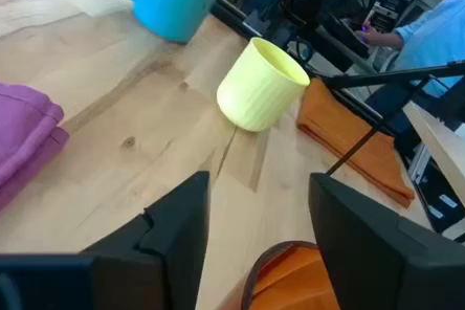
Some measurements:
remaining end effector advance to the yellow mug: 0.284 m
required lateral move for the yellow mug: right
